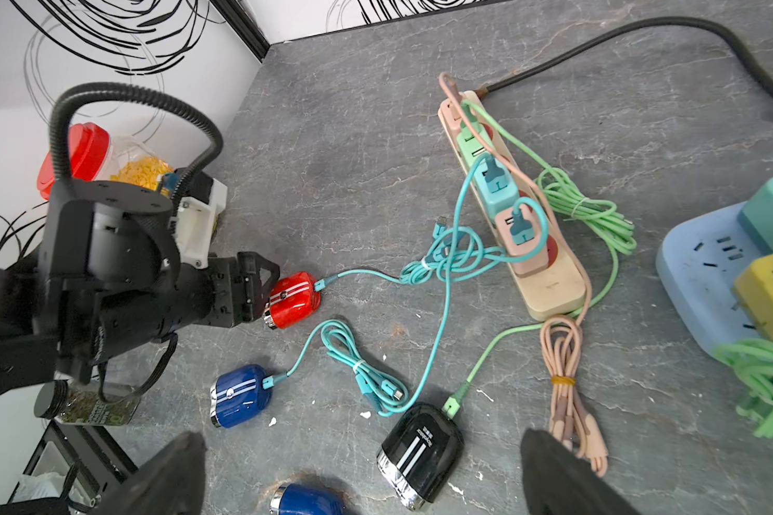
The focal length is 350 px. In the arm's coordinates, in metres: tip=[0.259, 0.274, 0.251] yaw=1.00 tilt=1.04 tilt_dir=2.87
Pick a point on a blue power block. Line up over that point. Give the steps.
Blue power block: at (306, 512)
Going straight down, the gripper lands at: (499, 455)
Offset right in the image ≈ -0.165 m
Offset up in the image ≈ -0.042 m
Image right, in the arm's axes = (cos(yaw), sin(yaw)) = (cos(1.00), sin(1.00)) = (0.540, 0.841)
Image up, in the arm's axes = (-sin(yaw), cos(yaw)) = (-0.841, 0.540)
Move = offset right * image right + offset up * image up = -0.165 * (0.540, 0.841) + (-0.042) * (-0.841, 0.540) = (-0.054, -0.161) m
Goal = tip + move = (0.259, 0.274) + (-0.054, -0.161) = (0.205, 0.113) m
Length of the move = sqrt((-0.054)^2 + (-0.161)^2) = 0.170 m
Lined up before the move (within 0.02 m)? 0.170 >= 0.02, so no
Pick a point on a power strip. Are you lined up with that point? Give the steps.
Power strip: at (553, 290)
Going straight down, the gripper lands at: (499, 455)
Offset right in the image ≈ 0.066 m
Offset up in the image ≈ 0.109 m
Image right, in the arm's axes = (cos(yaw), sin(yaw)) = (cos(1.00), sin(1.00)) = (0.540, 0.841)
Image up, in the arm's axes = (-sin(yaw), cos(yaw)) = (-0.841, 0.540)
Move = offset right * image right + offset up * image up = 0.066 * (0.540, 0.841) + 0.109 * (-0.841, 0.540) = (-0.056, 0.114) m
Goal = tip + move = (0.259, 0.274) + (-0.056, 0.114) = (0.203, 0.388) m
Length of the move = sqrt((-0.056)^2 + 0.114^2) = 0.127 m
Lined up (within 0.02 m)? 0.127 >= 0.02, so no
